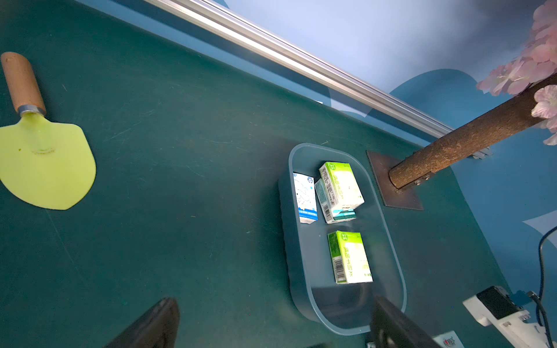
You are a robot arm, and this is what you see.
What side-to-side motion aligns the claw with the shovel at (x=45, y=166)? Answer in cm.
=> The sideways correction needed to align the end effector with the shovel at (x=45, y=166) is 23.9 centimetres to the left.
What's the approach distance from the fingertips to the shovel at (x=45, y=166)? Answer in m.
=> The axial distance from the jaws to the shovel at (x=45, y=166) is 0.126 metres.
